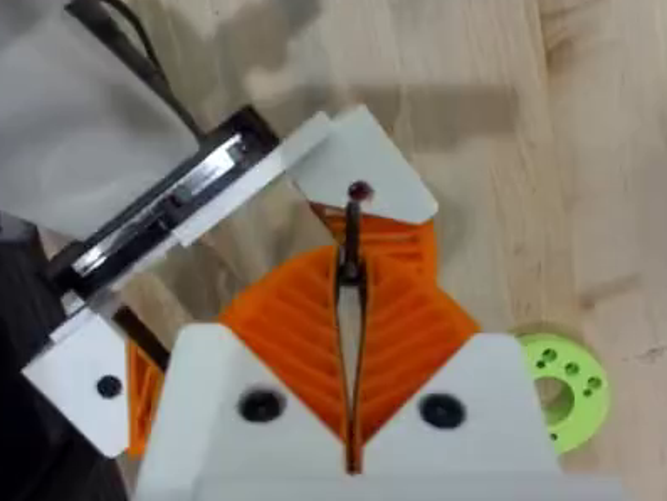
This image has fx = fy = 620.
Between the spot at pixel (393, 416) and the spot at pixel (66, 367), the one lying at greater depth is the spot at pixel (66, 367).
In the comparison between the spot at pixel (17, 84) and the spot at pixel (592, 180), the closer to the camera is the spot at pixel (17, 84).
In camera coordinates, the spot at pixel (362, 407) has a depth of 14.4 centimeters.
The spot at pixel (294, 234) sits 42.7 centimeters from the camera.
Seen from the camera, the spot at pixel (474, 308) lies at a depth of 43.8 centimeters.
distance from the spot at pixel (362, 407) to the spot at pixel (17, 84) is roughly 11.4 centimeters
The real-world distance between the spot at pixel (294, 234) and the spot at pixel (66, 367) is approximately 20.6 centimeters.
